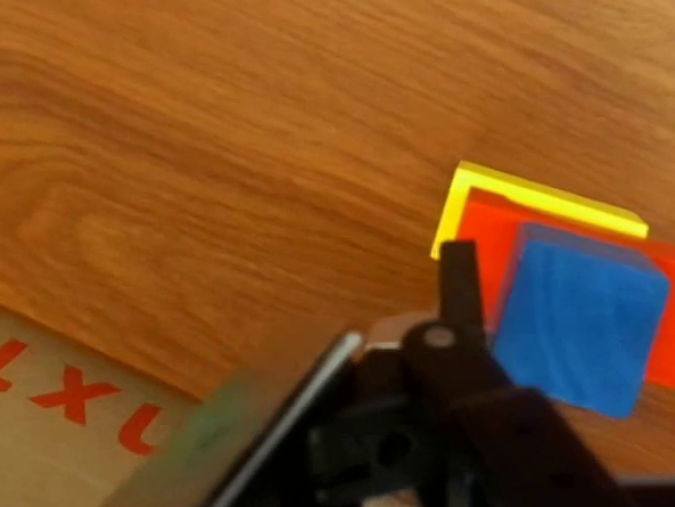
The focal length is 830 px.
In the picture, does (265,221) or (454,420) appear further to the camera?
(265,221)

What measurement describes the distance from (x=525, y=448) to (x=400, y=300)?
0.636 ft

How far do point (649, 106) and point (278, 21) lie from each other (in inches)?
4.92

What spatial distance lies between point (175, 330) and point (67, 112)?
0.08 m

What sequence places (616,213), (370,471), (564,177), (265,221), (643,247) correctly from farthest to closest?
(265,221), (564,177), (616,213), (643,247), (370,471)

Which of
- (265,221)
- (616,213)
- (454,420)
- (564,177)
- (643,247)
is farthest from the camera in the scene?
(265,221)

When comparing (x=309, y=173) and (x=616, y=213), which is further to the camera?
(x=309, y=173)

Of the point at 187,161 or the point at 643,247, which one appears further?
the point at 187,161

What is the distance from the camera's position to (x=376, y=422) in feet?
0.39

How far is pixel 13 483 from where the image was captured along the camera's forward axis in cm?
28.2

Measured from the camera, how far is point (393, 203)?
28.0 cm

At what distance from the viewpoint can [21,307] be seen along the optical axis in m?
0.32

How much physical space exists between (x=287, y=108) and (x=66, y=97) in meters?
0.08

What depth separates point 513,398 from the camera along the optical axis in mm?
101

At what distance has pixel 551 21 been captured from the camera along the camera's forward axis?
10.18 inches

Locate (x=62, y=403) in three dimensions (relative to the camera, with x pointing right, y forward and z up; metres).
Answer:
(-0.094, 0.313, -0.052)

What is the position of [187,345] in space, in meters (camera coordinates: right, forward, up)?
(-0.051, 0.304, -0.032)

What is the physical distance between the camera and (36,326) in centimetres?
32.6

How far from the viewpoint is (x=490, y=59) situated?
0.870ft

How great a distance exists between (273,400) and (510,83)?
0.601 feet

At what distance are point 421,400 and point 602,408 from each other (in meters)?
0.06

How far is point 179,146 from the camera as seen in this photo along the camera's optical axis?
292 millimetres

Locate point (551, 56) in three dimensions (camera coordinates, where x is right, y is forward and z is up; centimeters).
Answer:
(6.9, 26.1, 6.4)
